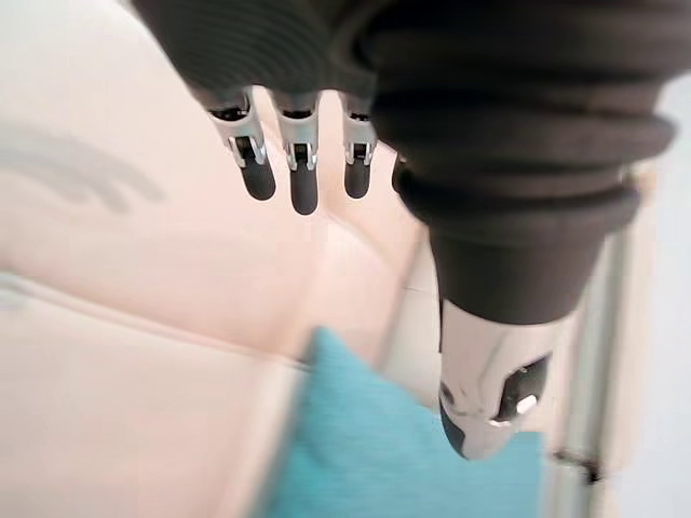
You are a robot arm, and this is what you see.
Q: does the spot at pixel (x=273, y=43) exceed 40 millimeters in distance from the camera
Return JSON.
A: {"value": true}
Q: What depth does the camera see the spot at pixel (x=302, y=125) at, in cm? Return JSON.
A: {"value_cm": 13}
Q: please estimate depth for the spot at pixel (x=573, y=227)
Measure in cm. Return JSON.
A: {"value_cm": 5}
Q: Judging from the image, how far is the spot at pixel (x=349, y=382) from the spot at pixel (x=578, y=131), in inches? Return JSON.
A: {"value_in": 14}
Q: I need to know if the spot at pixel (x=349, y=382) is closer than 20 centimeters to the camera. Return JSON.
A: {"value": false}
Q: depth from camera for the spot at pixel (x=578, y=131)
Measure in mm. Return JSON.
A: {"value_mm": 46}
